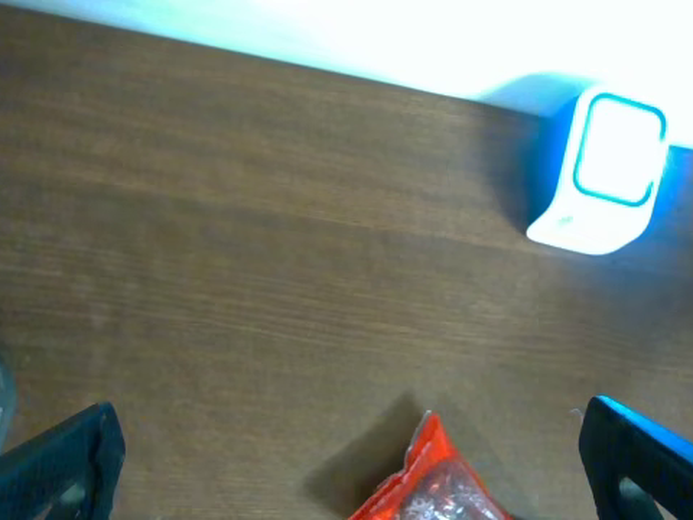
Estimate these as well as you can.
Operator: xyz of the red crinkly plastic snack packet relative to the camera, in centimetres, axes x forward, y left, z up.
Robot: (32.9, -5.6, -16.2)
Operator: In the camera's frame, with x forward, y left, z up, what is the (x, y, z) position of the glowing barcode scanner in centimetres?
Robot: (38.6, -19.8, 3.7)
